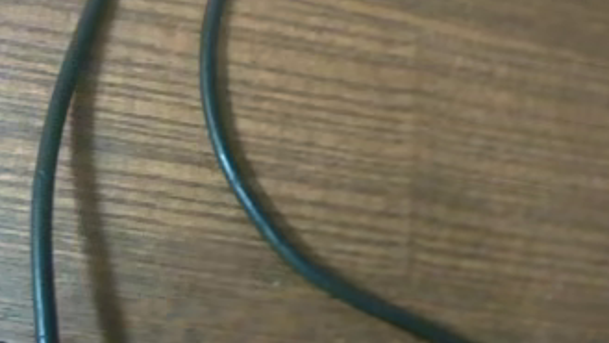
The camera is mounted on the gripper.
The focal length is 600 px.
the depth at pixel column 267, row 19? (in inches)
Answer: approximately 5.1 in
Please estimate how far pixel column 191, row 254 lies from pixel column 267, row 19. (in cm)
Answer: approximately 5.3 cm
